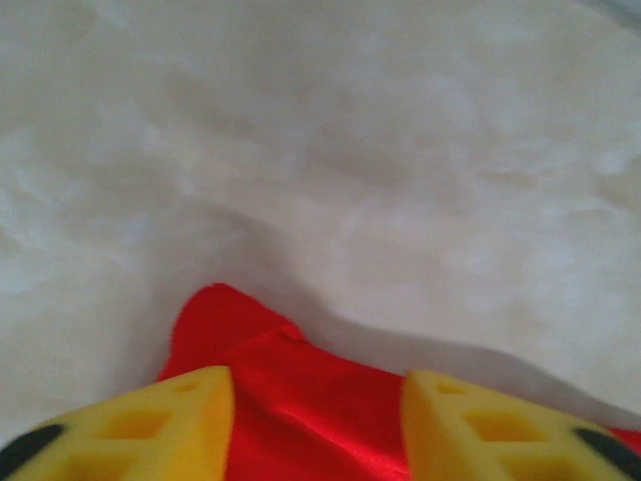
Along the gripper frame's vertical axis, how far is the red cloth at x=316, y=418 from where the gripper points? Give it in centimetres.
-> Down by 2.6 cm.
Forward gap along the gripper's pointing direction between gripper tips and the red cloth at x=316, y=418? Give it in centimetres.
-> 1.3 cm.
